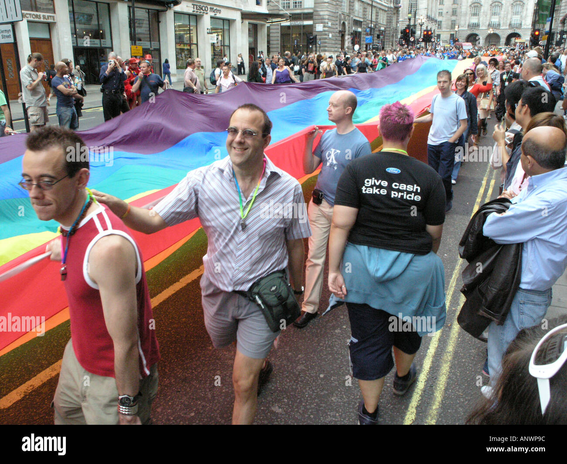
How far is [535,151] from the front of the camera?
2.82 metres

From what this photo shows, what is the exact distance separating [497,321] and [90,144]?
193 inches

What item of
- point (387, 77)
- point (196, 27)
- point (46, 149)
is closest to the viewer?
point (46, 149)

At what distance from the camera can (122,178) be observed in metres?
4.74

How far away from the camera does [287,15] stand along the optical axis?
167 feet

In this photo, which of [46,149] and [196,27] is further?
[196,27]

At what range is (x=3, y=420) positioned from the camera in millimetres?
3148

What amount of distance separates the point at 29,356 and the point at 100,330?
238 cm

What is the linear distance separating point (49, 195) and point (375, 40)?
8132cm

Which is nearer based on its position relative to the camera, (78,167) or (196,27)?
(78,167)

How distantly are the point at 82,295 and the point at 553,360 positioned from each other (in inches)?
66.4

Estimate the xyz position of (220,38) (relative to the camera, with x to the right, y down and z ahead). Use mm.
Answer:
(-5310, -16168, 38250)

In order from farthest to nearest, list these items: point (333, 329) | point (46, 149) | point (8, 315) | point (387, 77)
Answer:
1. point (387, 77)
2. point (333, 329)
3. point (8, 315)
4. point (46, 149)

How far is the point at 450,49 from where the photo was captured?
2532 inches

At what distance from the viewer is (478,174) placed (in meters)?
10.5

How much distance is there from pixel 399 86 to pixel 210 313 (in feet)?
40.4

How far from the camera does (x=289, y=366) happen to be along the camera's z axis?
12.4 feet

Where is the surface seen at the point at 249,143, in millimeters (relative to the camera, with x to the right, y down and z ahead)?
(-198, -515, 2645)

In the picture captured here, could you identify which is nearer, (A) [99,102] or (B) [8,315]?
(B) [8,315]

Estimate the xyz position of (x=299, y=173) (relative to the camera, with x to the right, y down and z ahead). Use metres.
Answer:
(0.23, -0.84, 6.52)

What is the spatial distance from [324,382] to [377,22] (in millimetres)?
81667

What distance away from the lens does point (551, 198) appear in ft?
8.88
